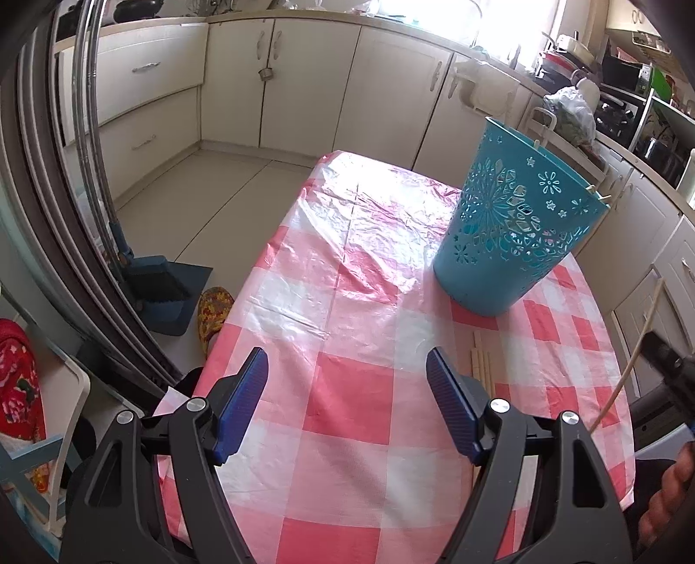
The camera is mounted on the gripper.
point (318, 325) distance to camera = 19.1 cm.
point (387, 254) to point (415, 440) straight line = 17.3 cm.
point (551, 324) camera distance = 25.0 cm.
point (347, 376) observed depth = 16.9 cm.
